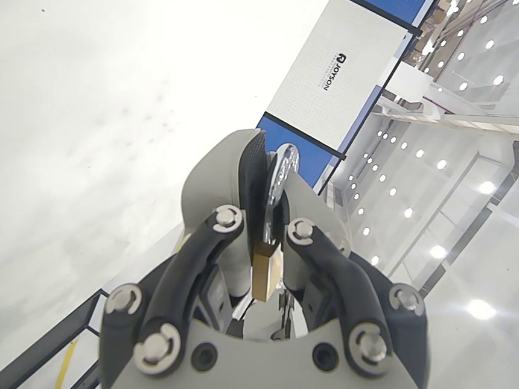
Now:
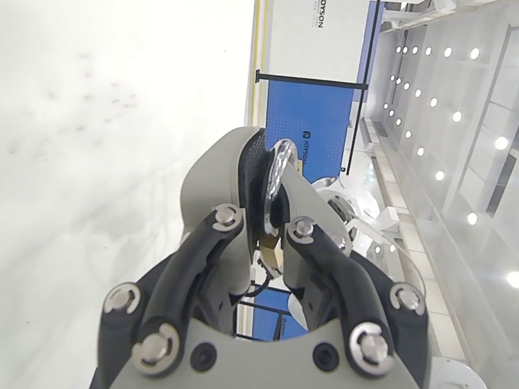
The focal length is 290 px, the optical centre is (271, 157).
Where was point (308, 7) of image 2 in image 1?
[321, 69]
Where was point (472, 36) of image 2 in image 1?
[445, 149]
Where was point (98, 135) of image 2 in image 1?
[136, 150]
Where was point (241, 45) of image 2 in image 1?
[269, 93]
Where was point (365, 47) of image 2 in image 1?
[357, 122]
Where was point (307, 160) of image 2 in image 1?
hidden
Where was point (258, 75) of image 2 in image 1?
hidden
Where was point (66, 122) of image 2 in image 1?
[122, 134]
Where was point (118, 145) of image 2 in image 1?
[146, 162]
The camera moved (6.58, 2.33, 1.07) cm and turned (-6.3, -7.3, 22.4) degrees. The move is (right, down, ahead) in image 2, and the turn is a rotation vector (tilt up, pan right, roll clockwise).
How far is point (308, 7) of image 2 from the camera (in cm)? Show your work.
Same point in image 1: (321, 69)
Lens distortion: small
Corrected for the turn = (321, 69) rotated by (6.3, 7.3, -22.4) degrees = (315, 10)
Parallax in x = 315 - 308 = 7 px, too small to triangulate
Depth by eye ≈ 271.8 cm
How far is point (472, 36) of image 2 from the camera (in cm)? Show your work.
Same point in image 1: (445, 149)
Lens distortion: too large to triangulate
Depth by eye ≈ 906.2 cm
